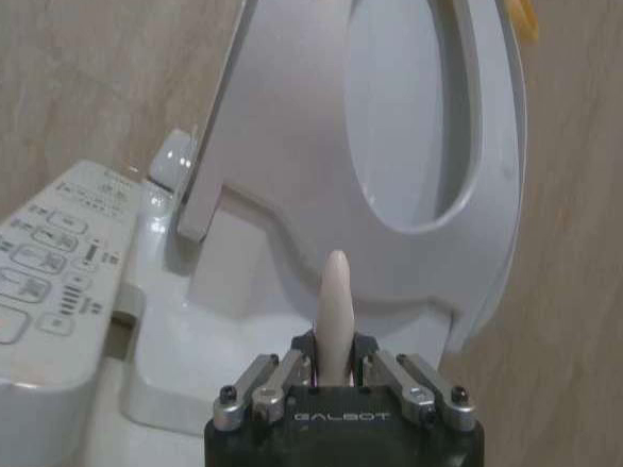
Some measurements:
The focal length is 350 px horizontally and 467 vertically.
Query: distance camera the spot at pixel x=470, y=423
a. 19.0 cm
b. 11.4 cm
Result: b.
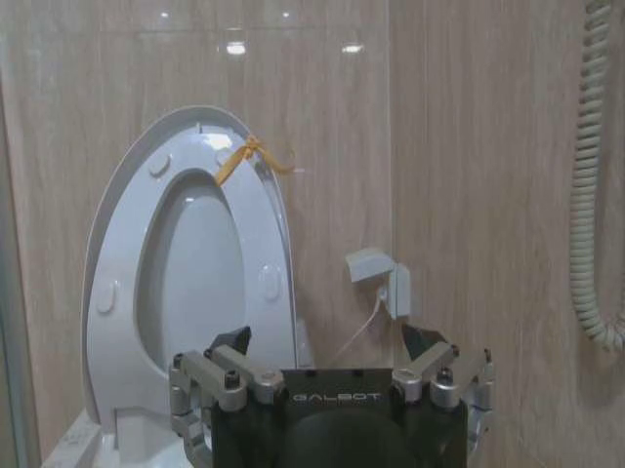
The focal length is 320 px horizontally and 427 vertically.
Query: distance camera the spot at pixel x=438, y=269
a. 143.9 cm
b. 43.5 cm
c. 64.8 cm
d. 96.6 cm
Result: c.
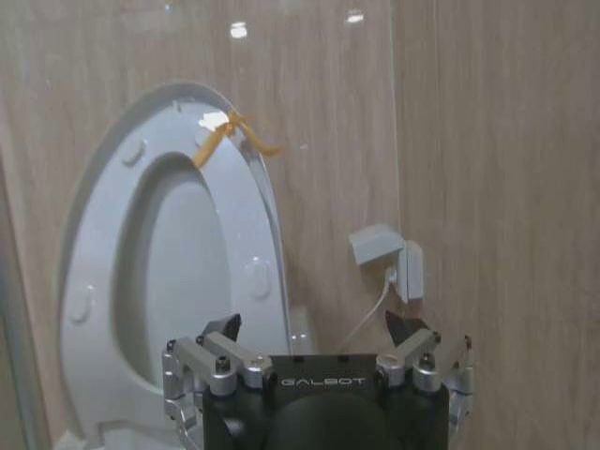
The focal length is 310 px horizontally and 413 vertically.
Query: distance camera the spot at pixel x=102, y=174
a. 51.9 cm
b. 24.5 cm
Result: a.
